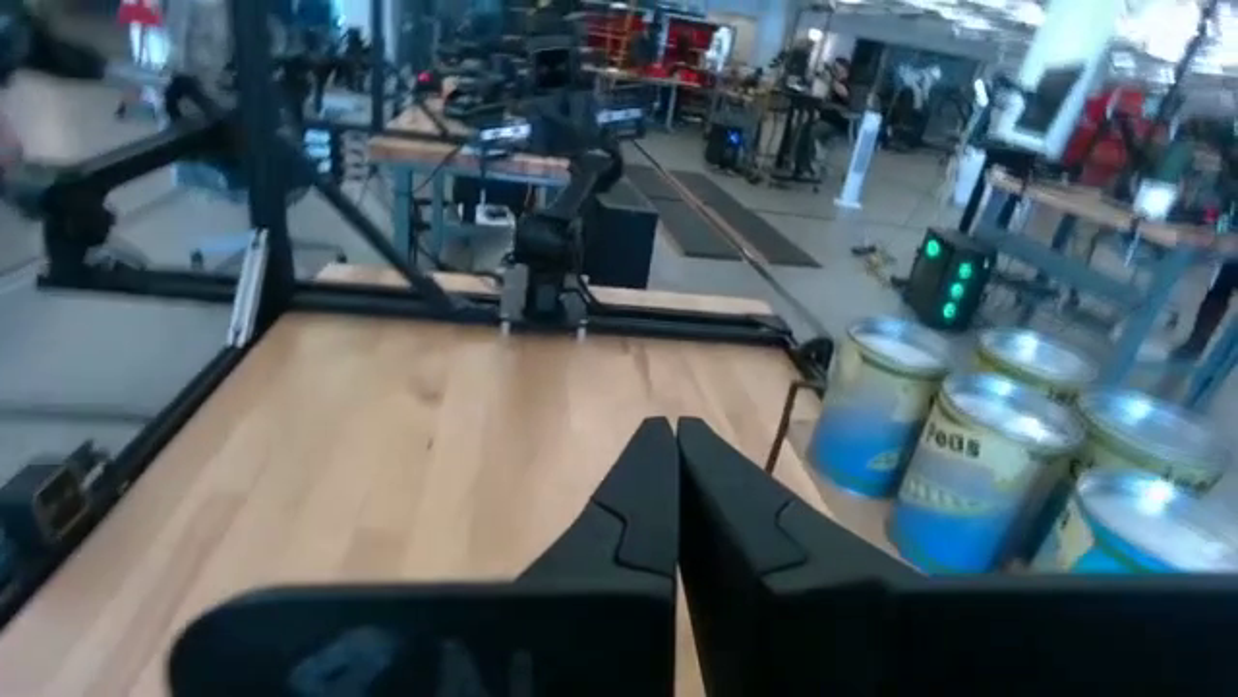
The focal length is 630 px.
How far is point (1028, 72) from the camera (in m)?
3.393
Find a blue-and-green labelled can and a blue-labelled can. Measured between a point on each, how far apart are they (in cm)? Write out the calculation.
Blue-and-green labelled can: pixel (1020, 355), depth ≈ 39.2 cm
Blue-labelled can: pixel (892, 364), depth ≈ 36.7 cm
Difference across the image ≈ 9.2 cm
Depth difference = 39.2 − 36.7 = 2.5 cm
Straight-line distance = √(difference across the image² + depth difference²) = √(9.2² + 2.5²) = 9.5 cm
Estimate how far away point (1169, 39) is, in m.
3.168
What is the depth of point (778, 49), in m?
5.443
